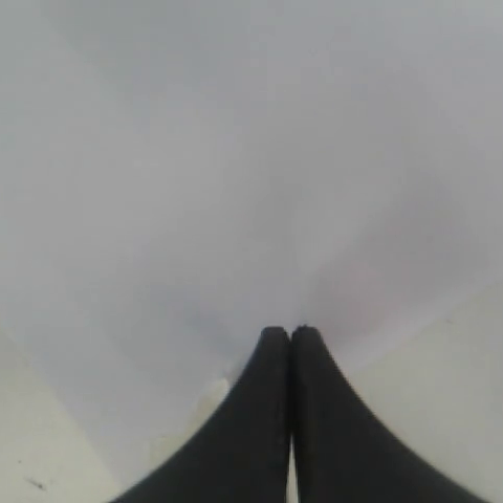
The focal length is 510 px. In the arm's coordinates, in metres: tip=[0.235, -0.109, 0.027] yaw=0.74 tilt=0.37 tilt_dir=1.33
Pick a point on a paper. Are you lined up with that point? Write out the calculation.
Paper: pixel (182, 177)
Spot straight below the gripper: (269, 340)
Error right in the image ≈ -0.022 m
Error up in the image ≈ 0.043 m
Image right, in the arm's axes = (cos(yaw), sin(yaw)) = (cos(0.74), sin(0.74)) = (0.738, 0.674)
Image up, in the arm's axes = (-sin(yaw), cos(yaw)) = (-0.674, 0.738)
Move = error right · image right + error up · image up = -0.022 · (0.738, 0.674) + 0.043 · (-0.674, 0.738) = (-0.045, 0.017) m
Target = tip + move = (0.235, -0.109) + (-0.045, 0.017) = (0.190, -0.092) m
Distance to move = √((-0.045)² + 0.017²) = 0.048 m
Lined up (within 0.02 m)? 0.048 ≥ 0.02, so no
